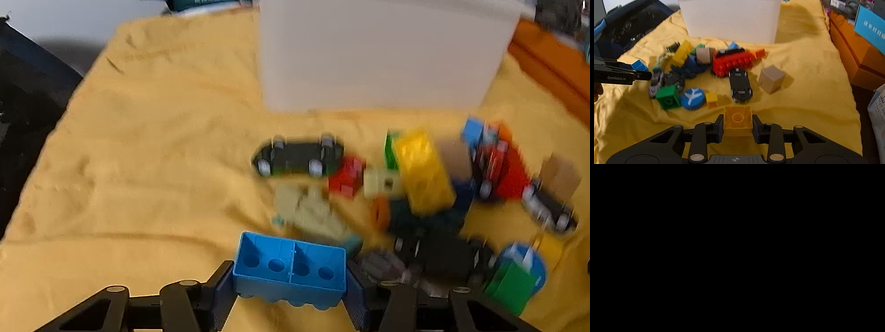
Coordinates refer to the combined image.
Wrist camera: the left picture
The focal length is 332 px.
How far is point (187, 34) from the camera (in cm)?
40.7
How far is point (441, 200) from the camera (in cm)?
18.3
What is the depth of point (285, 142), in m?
0.240
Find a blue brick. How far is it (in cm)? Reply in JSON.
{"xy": [290, 269], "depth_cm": 13.3}
